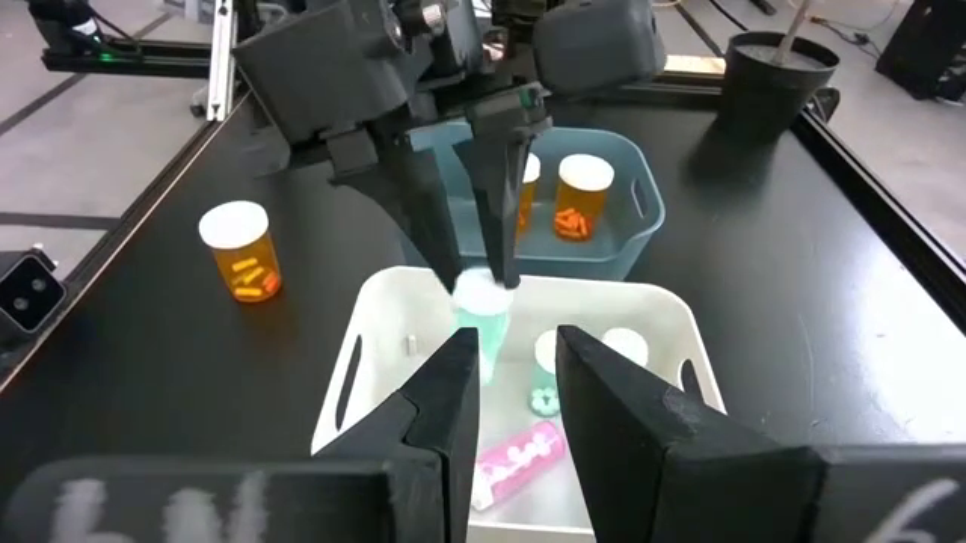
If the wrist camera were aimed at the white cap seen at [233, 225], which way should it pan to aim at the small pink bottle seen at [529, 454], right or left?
right

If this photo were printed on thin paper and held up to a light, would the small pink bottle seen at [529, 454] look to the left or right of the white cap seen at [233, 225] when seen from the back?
left

